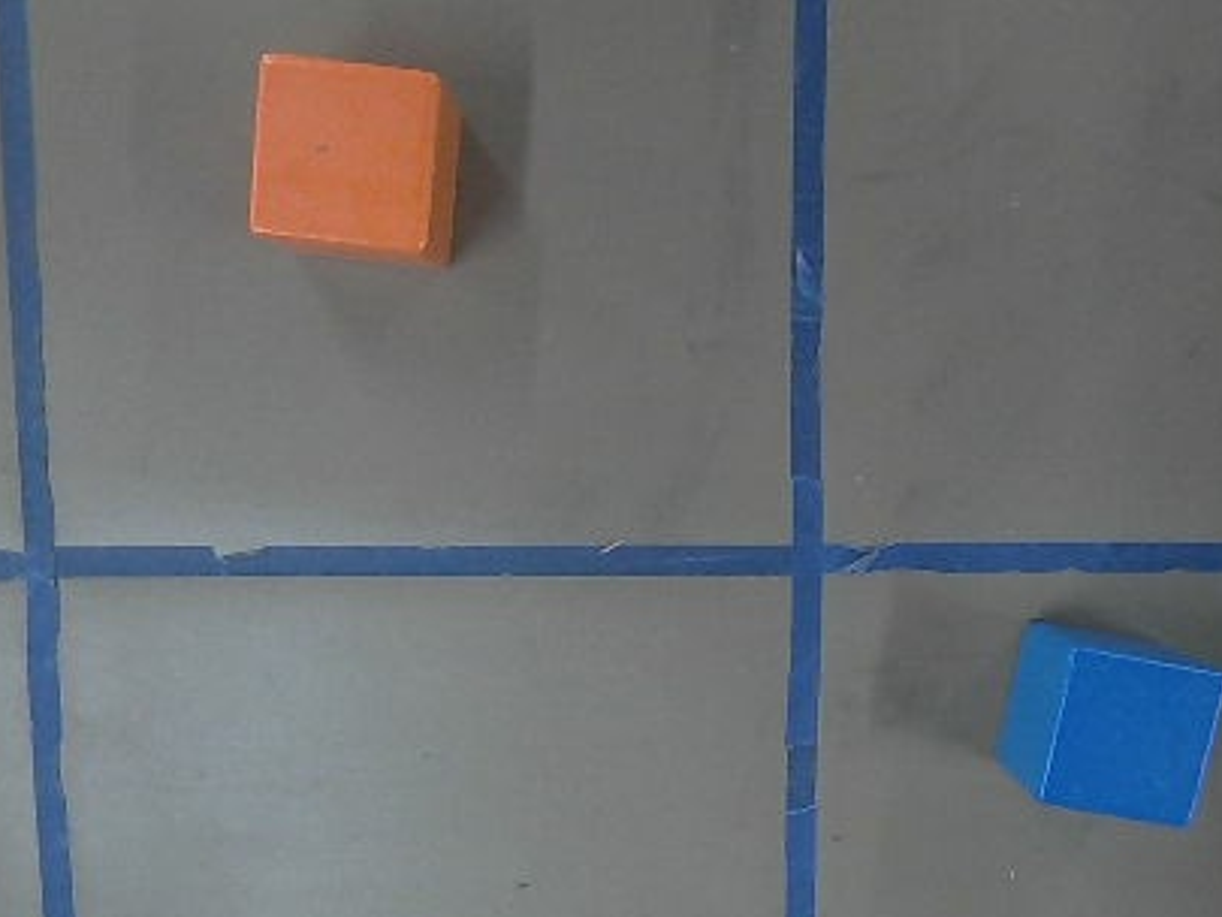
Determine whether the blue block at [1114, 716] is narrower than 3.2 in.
yes

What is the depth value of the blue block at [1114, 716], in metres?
0.418 m

